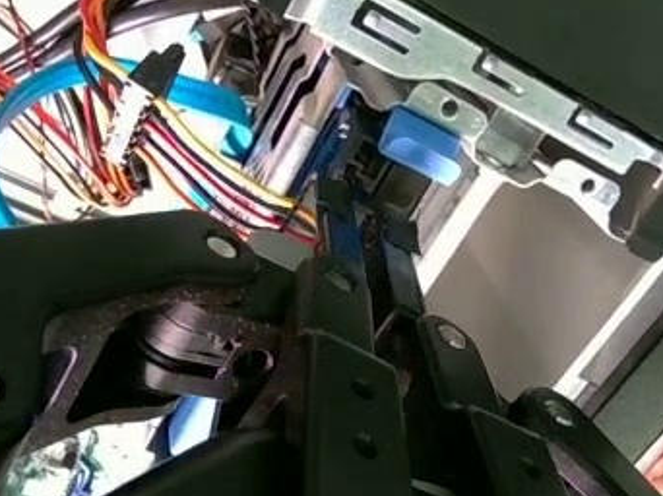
depth of the surface at x=57, y=206 (cm) ... 31.5
proximity winner the surface at x=92, y=35 vs the surface at x=272, y=268 ... surface at x=272, y=268
the surface at x=551, y=264 depth estimate (cm) ... 23.8
the surface at x=72, y=318 camera distance (cm) ... 8.5
d(the surface at x=57, y=206, the surface at x=272, y=268) (cm) ... 22.1
the surface at x=419, y=198 minus the surface at x=94, y=320 depth (cm) ... 8.3
d(the surface at x=551, y=264, the surface at x=72, y=318) (cm) ... 18.1
the surface at x=92, y=35 ↔ the surface at x=419, y=198 distance (cm) ... 10.7
